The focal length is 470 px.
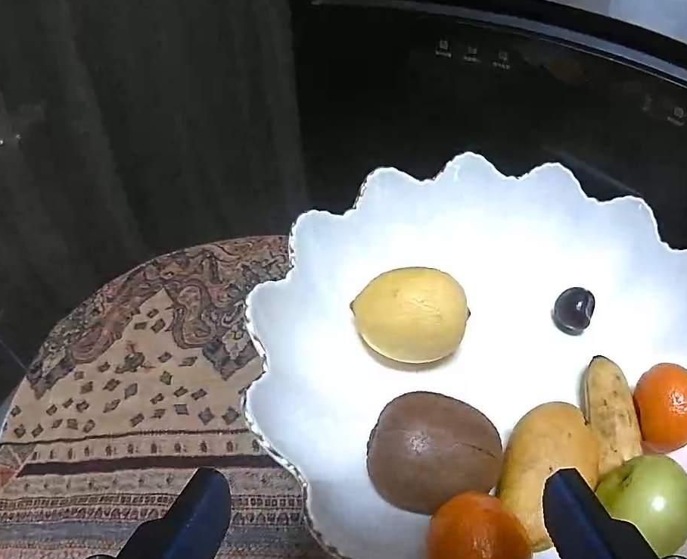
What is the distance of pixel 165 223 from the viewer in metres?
0.470

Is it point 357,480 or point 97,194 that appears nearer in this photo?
point 357,480

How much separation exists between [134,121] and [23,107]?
0.119 meters

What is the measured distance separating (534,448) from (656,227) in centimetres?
18.3

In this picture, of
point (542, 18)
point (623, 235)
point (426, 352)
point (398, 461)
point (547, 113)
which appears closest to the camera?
point (398, 461)

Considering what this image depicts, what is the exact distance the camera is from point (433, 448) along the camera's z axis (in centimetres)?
18.2

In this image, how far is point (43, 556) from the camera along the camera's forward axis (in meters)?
0.195

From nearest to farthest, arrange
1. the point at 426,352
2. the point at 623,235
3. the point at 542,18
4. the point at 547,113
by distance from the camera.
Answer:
the point at 426,352, the point at 623,235, the point at 542,18, the point at 547,113

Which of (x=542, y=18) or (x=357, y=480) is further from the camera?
(x=542, y=18)

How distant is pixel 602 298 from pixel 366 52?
1.081 feet

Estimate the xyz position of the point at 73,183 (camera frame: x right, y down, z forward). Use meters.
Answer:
(-0.236, -0.091, 0.353)

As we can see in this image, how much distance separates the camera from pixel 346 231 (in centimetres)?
28.1

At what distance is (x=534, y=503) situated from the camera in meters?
0.172

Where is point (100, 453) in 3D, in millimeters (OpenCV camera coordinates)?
(-153, 100, 244)

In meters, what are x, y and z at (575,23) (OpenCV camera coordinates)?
(0.184, -0.224, 0.313)

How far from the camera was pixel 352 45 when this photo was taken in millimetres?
438

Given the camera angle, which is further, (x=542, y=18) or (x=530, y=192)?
(x=542, y=18)

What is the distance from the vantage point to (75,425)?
0.850ft

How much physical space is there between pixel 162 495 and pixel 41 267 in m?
0.244

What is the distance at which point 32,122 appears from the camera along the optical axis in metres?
0.295

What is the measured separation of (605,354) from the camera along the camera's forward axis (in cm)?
25.7

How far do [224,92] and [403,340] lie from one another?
37.6 centimetres

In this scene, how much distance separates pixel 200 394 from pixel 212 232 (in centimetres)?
30.9
